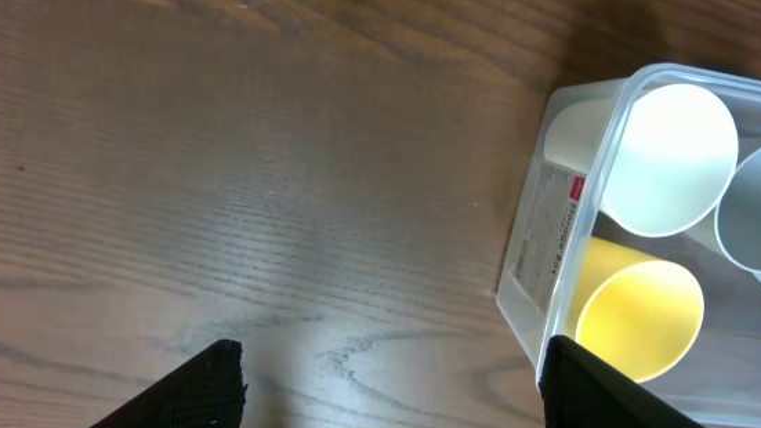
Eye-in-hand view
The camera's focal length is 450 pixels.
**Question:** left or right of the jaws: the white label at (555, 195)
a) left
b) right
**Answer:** b

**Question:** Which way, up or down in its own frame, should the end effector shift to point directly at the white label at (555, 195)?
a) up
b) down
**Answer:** b

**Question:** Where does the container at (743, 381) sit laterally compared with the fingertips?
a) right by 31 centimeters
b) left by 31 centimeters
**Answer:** a

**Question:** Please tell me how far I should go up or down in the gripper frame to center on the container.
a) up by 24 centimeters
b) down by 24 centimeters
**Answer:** b

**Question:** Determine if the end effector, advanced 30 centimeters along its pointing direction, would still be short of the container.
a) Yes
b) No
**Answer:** b

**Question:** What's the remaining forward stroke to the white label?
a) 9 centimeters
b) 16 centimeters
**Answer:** b

